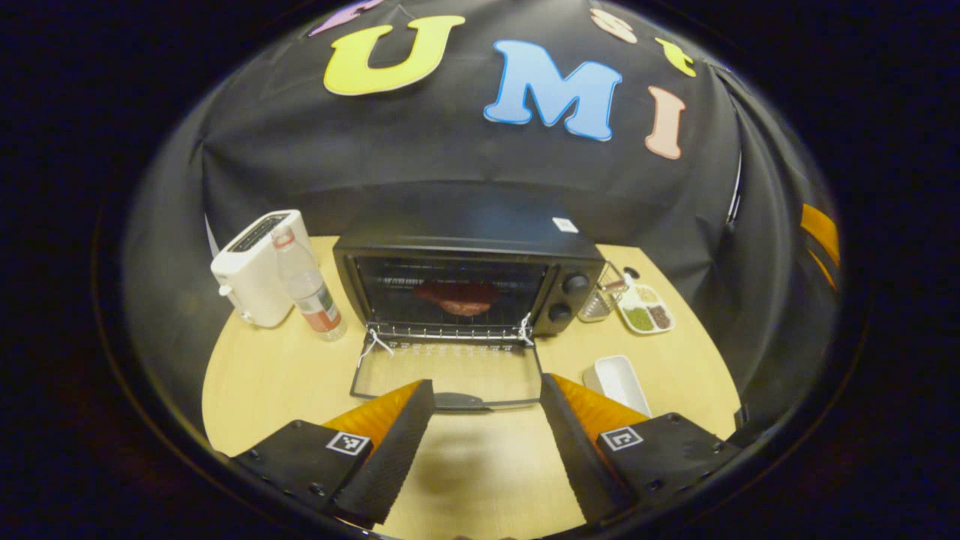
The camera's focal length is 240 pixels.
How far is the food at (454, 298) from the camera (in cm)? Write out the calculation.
Actual size ≈ 12.2 cm
Opposite edges: (417, 297), (496, 300)
Size in the image = √((496 - 417)² + (300 - 297)²) = 79 px
Distance = focal length × actual size / size in the image = 240 × 12.2 / 79 = 37.1 cm
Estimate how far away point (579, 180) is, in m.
0.571
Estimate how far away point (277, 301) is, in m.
0.341
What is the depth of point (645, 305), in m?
0.464
